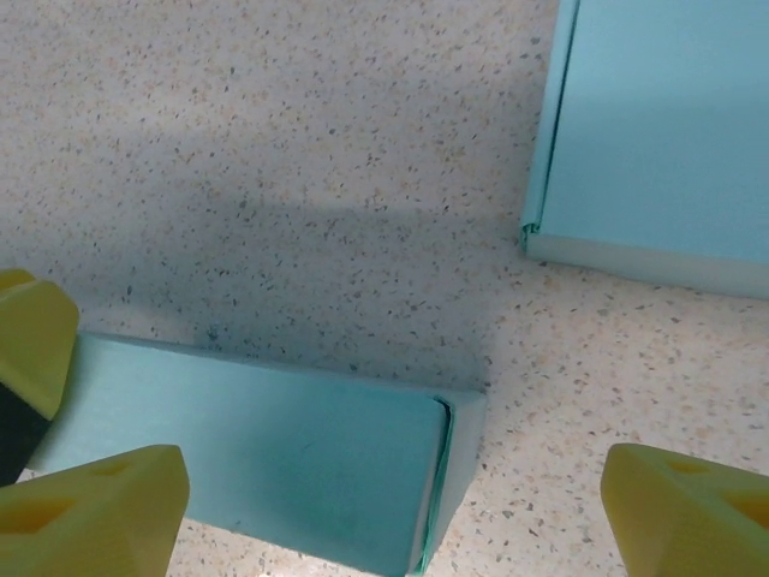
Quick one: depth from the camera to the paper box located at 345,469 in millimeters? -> 117 millimeters
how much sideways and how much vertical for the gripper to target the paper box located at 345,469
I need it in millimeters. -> 12 millimeters left, 19 millimeters down
